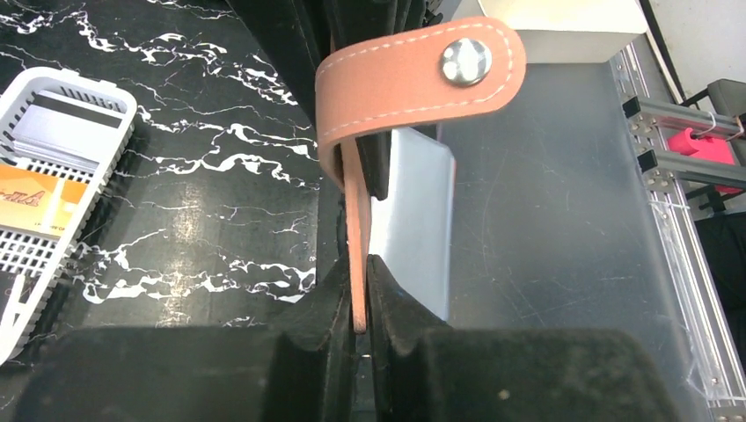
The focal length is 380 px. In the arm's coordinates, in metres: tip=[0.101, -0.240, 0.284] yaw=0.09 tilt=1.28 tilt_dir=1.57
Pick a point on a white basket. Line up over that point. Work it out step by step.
White basket: at (34, 255)
Spot straight below the gripper: (285, 327)
Error right in the picture ~ -0.231 m
Error up in the picture ~ 0.053 m
Picture right, in the arm's axes = (cos(yaw), sin(yaw)) = (cos(0.09), sin(0.09)) = (0.996, 0.090)
Picture up, in the arm's axes = (-sin(yaw), cos(yaw)) = (-0.090, 0.996)
Move = error right * picture right + error up * picture up = -0.231 * (0.996, 0.090) + 0.053 * (-0.090, 0.996) = (-0.235, 0.032) m
New position = tip + move = (0.101, -0.240) + (-0.235, 0.032) = (-0.134, -0.208) m
Length of the move = sqrt((-0.235)**2 + 0.032**2) = 0.237 m
Already lined up (within 0.02 m)? 0.237 >= 0.02, so no
